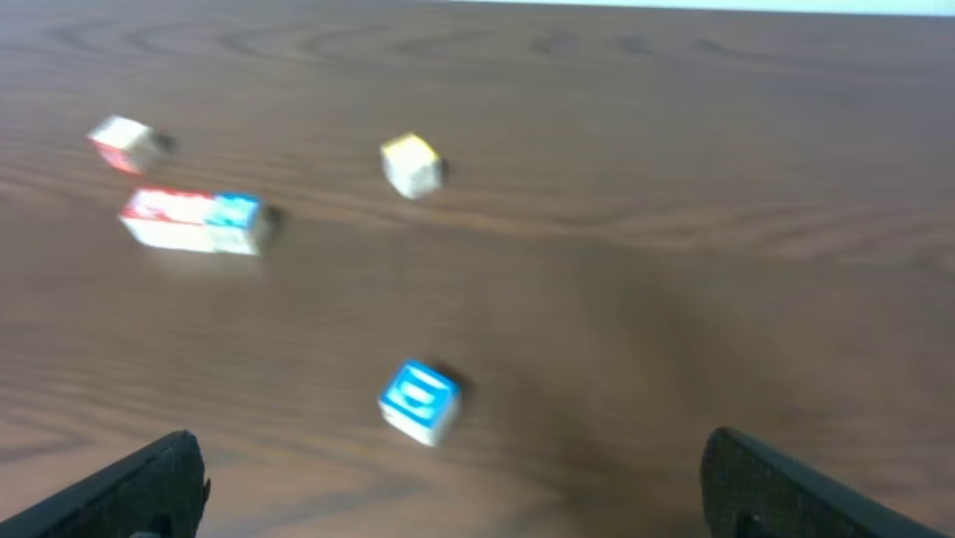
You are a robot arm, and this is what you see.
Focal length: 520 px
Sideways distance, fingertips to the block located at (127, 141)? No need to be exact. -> The horizontal offset in the image from the tool tip to the block located at (127, 141) is 25 centimeters to the left.
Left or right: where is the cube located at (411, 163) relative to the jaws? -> The side of the gripper that the cube located at (411, 163) is on is the left.
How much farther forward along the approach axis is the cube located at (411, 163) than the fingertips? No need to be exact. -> Looking down the gripper's axis, the fingertips are behind the cube located at (411, 163) by 31 centimeters.
